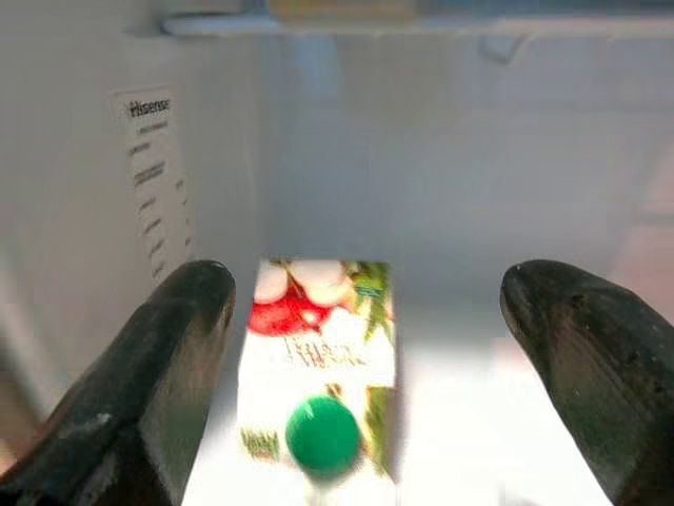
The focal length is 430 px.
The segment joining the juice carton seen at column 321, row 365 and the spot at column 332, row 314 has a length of 0.025 meters.
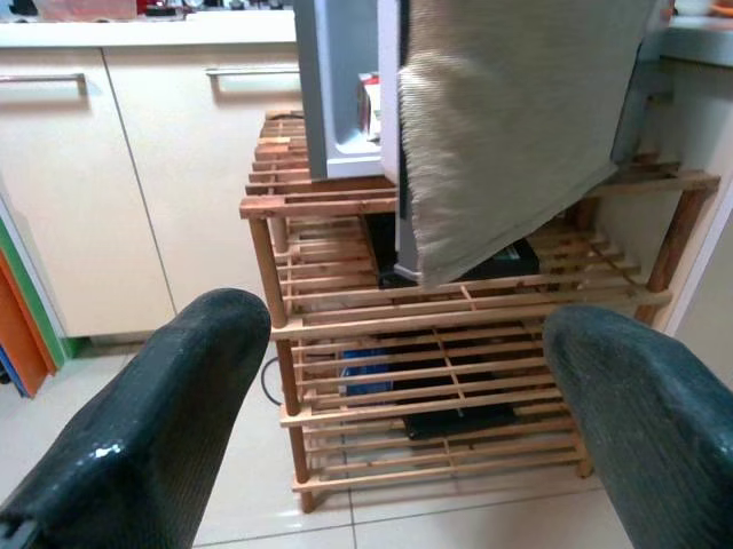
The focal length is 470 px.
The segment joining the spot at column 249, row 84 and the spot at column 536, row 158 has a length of 0.693 meters.
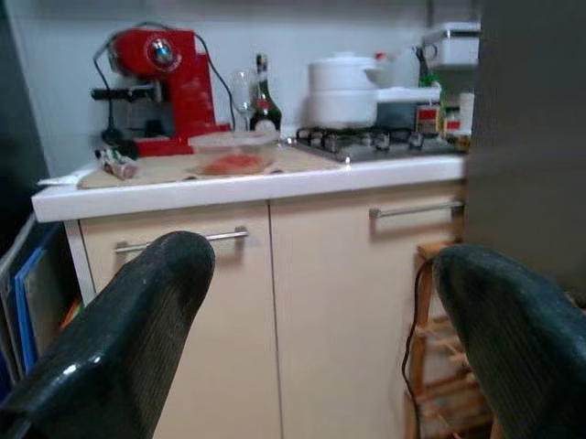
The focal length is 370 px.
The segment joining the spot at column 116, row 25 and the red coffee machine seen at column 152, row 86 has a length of 0.220 meters.
